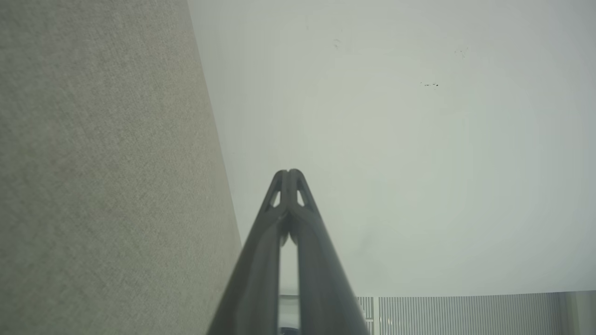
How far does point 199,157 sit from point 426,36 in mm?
555

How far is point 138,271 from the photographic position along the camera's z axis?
18.9 centimetres

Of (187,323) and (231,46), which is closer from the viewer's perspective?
(187,323)

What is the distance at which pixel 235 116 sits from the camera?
64.6 cm

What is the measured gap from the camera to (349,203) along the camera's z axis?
831mm

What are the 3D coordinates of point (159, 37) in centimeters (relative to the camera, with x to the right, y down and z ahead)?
(-13.5, -12.2, 22.1)

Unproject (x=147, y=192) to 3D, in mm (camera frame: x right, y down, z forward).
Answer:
(-131, 28, 202)

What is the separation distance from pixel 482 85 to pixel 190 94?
683mm

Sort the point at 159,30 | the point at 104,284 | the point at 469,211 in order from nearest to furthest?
the point at 104,284
the point at 159,30
the point at 469,211

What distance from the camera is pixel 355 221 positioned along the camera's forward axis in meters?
0.887

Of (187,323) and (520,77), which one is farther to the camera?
(520,77)

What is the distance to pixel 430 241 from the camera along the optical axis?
0.877m

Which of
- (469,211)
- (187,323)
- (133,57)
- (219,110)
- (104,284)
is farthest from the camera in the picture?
(469,211)

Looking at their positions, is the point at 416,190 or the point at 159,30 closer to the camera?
the point at 159,30

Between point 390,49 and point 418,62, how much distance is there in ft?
0.261

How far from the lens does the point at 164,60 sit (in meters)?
0.231

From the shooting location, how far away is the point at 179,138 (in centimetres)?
26.2

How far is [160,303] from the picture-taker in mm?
220

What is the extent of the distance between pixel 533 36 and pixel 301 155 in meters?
0.642

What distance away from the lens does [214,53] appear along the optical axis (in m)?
0.549

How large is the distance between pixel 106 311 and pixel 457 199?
93.1cm

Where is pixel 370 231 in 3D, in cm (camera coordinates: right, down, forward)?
(30.2, 28.3, 91.4)

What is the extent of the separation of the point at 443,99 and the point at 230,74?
22.21 inches
